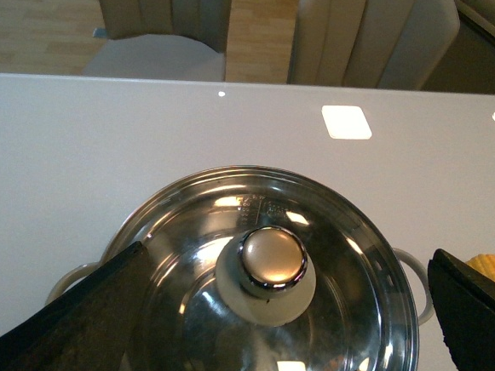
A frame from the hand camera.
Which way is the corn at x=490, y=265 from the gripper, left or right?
Right.
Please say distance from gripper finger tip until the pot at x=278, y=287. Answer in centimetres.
11.1cm.
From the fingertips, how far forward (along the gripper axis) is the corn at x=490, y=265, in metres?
0.231m.
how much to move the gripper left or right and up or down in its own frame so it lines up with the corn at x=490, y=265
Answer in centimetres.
27.9cm right; 22.2cm down.
